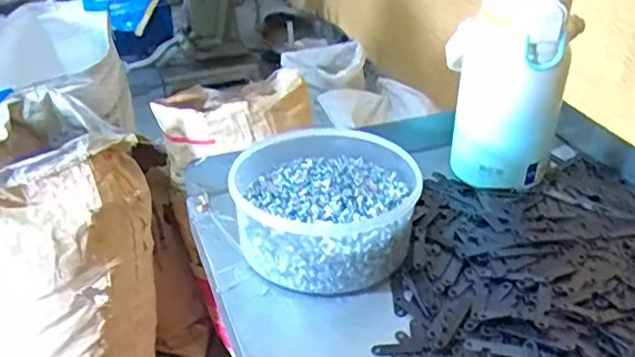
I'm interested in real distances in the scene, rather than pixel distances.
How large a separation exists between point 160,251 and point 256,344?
1.087 metres

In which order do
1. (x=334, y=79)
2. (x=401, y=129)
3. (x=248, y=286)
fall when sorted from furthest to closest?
(x=334, y=79), (x=401, y=129), (x=248, y=286)

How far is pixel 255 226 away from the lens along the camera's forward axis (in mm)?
492

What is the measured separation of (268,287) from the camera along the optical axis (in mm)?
491

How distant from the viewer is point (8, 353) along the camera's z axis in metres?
1.247

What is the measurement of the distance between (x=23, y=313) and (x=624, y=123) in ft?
4.664

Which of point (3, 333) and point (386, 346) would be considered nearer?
point (386, 346)

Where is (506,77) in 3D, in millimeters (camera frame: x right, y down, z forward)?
(163, -88, 543)

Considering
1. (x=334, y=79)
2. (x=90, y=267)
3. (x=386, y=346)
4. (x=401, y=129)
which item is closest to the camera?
(x=386, y=346)

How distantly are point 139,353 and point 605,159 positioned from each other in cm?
98.5

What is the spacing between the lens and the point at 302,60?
2573mm

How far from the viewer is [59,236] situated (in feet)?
3.600

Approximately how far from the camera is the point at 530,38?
50.8cm

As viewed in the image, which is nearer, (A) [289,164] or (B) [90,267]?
(A) [289,164]

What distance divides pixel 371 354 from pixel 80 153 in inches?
34.68

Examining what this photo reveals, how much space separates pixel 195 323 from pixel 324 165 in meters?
1.151

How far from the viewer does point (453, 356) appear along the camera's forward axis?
0.420m

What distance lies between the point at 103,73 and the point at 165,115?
0.165m

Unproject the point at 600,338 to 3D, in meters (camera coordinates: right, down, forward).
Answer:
(0.181, 0.103, 0.404)

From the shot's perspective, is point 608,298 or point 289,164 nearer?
point 608,298

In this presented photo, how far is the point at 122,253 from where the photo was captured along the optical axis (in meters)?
1.215

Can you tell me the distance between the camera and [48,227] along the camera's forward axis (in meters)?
1.086

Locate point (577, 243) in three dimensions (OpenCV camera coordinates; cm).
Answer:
(20.4, 5.1, 49.3)
